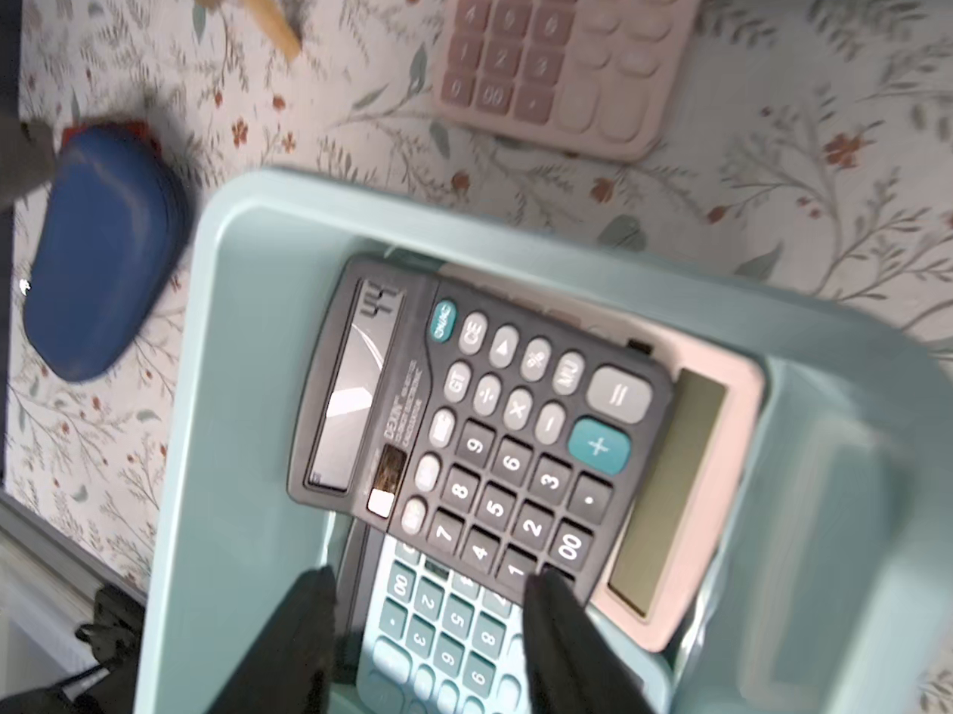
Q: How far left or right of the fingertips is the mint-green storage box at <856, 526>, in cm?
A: Right by 10.1 cm
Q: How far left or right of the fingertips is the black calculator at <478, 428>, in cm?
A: Right by 1.8 cm
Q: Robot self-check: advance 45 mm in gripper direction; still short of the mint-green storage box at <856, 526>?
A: No
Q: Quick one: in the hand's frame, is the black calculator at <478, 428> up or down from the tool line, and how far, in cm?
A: Down by 5.4 cm
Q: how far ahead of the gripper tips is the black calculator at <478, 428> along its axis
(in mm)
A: Approx. 112 mm
